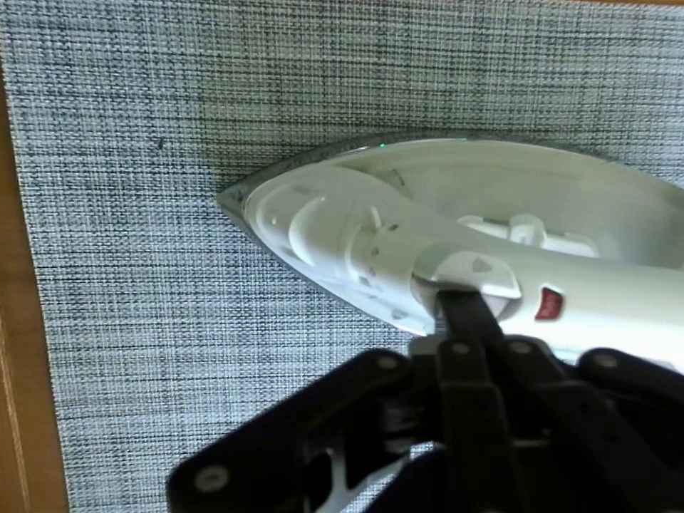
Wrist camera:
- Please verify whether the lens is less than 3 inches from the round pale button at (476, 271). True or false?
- False.
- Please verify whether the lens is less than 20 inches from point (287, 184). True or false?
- True.
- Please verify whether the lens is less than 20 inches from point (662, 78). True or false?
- True.
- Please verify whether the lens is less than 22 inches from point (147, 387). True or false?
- True.
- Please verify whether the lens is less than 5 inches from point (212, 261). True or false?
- False.
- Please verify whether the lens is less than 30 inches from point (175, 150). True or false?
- True.
